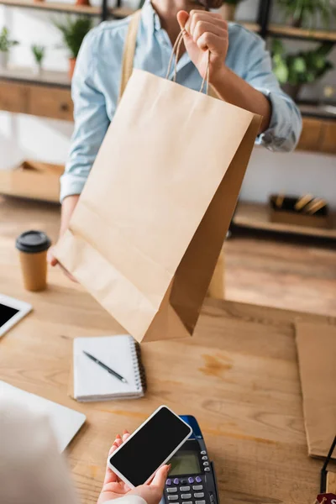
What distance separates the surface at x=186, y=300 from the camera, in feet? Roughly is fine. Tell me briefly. Approximately 5 feet.
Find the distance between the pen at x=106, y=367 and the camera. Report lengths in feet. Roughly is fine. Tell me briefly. Looks like 5 feet.
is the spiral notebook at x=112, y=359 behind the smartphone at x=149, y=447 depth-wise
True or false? true
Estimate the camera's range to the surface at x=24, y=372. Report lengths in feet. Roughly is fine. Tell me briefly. About 5 feet from the camera.
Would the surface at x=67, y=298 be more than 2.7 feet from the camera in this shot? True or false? true
